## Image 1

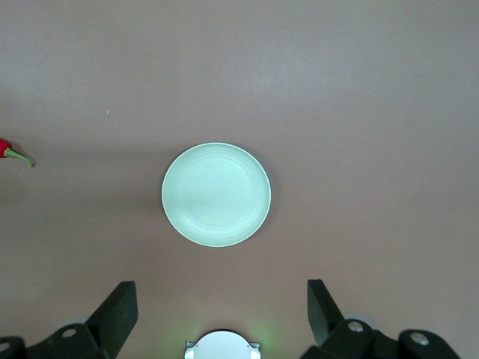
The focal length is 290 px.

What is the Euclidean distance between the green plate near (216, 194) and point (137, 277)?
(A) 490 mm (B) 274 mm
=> B
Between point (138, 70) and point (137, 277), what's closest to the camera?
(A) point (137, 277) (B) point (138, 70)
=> B
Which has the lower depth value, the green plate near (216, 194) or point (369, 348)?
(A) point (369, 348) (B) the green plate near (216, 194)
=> A
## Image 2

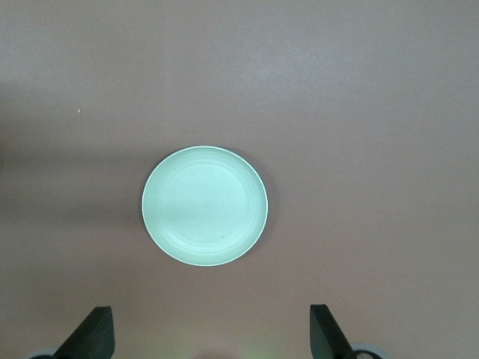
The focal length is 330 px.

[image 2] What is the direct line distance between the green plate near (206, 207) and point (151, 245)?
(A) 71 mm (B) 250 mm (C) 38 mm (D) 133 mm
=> D
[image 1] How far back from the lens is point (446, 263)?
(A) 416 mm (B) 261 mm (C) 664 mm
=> C
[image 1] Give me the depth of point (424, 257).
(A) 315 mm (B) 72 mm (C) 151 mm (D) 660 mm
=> D
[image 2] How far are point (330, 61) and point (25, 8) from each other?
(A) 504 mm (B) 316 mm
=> A
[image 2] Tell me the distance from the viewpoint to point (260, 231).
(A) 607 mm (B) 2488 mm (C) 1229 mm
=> A
